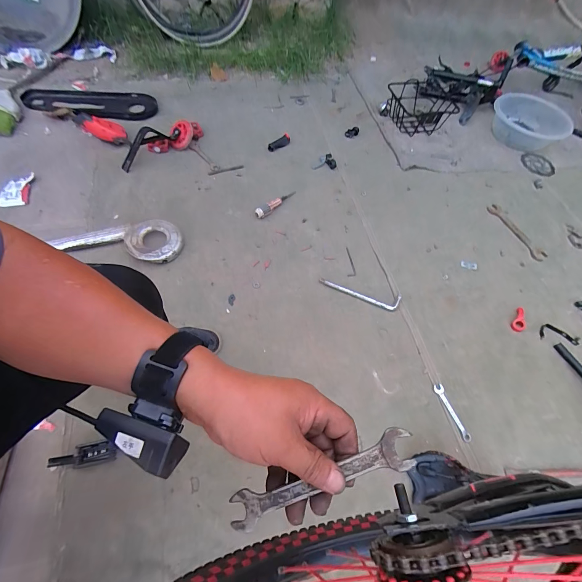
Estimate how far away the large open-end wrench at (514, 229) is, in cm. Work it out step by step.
Opposite edges: (488, 206), (543, 260)
Physical size across the line of sight ≈ 27.5 cm
Size in the image = √((543 − 488)² + (260 − 206)²) = 77 px
Focal length ≈ 300 px
Depth = focal length × physical size / size in the image = 300 × 27.5 / 77 = 107.1 cm
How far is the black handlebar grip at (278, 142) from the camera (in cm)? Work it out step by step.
Opposite edges: (268, 151), (289, 137)
Physical size across the line of sight ≈ 10.2 cm
Size in the image = √((289 − 268)² + (151 − 137)²) = 25 px
Depth = focal length × physical size / size in the image = 300 × 10.2 / 25 = 122.4 cm
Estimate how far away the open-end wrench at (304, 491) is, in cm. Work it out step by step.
Opposite edges: (229, 502), (410, 433)
Physical size across the line of sight ≈ 15.5 cm
Size in the image = √((410 − 229)² + (502 − 433)²) = 194 px
Depth = focal length × physical size / size in the image = 300 × 15.5 / 194 = 24.0 cm
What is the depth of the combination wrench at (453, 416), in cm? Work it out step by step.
Opposite edges: (435, 384), (470, 442)
Physical size across the line of sight ≈ 17.5 cm
Size in the image = √((470 − 435)² + (442 − 384)²) = 68 px
Depth = focal length × physical size / size in the image = 300 × 17.5 / 68 = 77.2 cm
